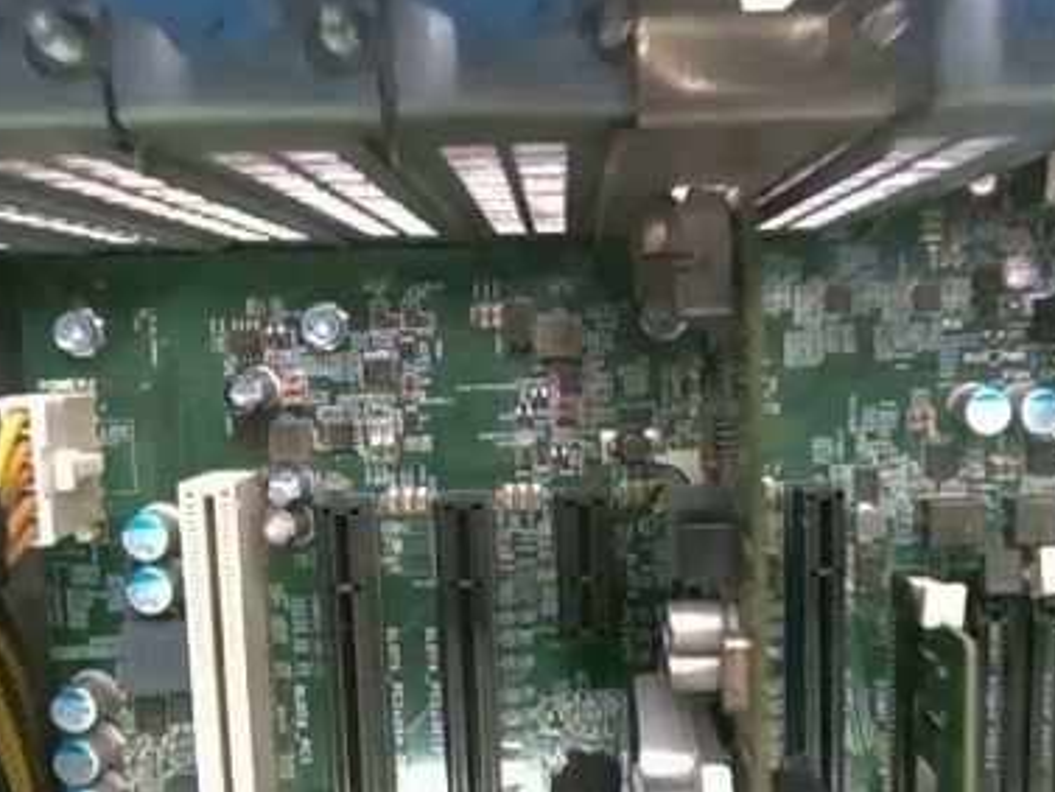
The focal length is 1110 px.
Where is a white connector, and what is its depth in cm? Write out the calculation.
Position in the image: (62, 415)
Edge pixels: (28, 396), (42, 547)
Span in pixels = √((42 - 28)² + (547 - 396)²) = 152 px
Physical span ≈ 2.4 cm
Depth = focal length × physical span / span in pixels = 1110 × 2.4 / 152 = 17.5 cm
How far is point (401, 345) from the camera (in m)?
0.194
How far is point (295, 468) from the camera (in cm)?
19.1
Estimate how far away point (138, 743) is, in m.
0.198
